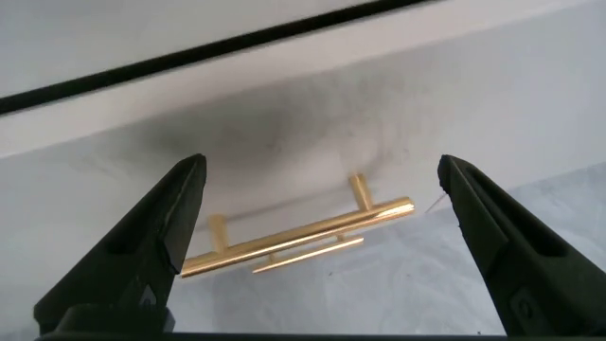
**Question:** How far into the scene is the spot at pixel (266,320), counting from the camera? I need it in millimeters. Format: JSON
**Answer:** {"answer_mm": 634}

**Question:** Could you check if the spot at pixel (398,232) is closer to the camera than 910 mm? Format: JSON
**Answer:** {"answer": true}

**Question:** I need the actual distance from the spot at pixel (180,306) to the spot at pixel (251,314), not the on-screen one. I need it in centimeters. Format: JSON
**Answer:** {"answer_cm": 15.7}

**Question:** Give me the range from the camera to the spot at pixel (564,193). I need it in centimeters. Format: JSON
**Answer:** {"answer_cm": 65.8}

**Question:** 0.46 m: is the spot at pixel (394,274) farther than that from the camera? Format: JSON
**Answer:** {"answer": true}

